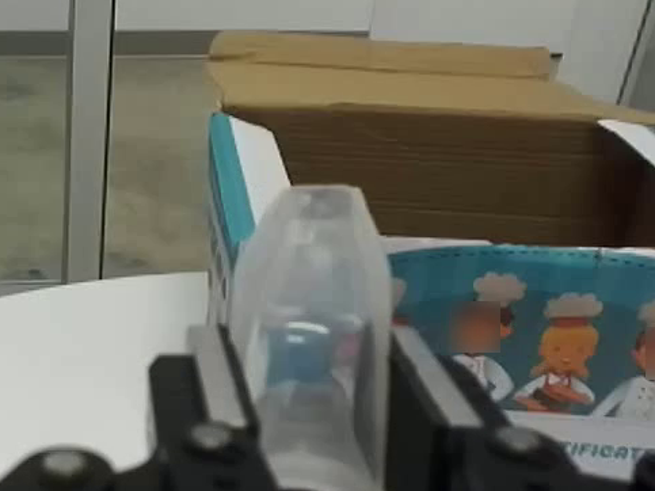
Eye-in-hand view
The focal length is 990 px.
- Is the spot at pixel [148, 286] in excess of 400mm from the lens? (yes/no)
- yes
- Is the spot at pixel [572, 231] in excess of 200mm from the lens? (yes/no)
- yes
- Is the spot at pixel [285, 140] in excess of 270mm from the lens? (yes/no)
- yes
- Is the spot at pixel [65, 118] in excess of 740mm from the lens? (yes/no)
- yes
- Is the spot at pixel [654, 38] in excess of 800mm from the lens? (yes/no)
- yes
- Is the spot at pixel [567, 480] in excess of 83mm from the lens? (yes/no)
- yes
